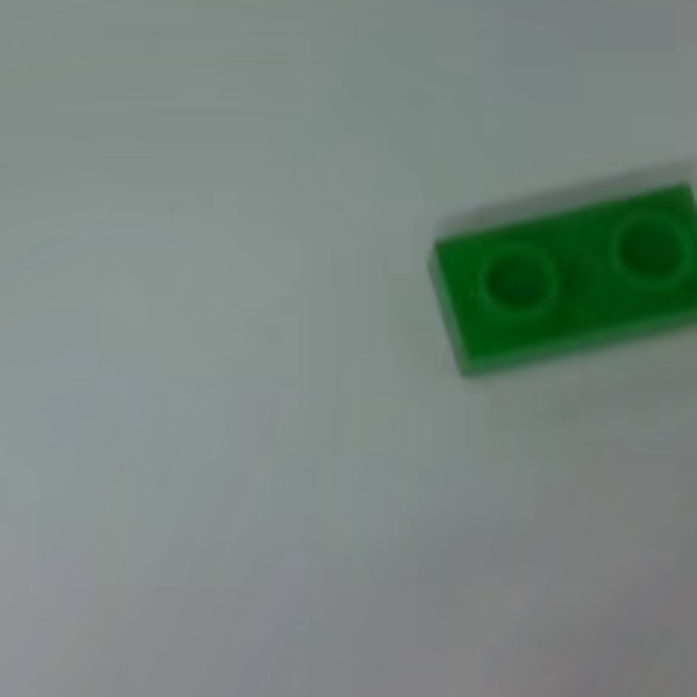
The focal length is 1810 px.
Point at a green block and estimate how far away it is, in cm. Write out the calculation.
Pixel: (578, 274)
Edges: (562, 209), (596, 346)
Apparent size = √((596 - 562)² + (346 - 209)²) = 141 px
Physical size ≈ 1.8 cm
Depth = focal length × physical size / apparent size = 1810 × 1.8 / 141 = 23.1 cm
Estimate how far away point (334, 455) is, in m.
0.233
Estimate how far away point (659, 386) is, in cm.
23.2
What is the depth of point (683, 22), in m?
0.247
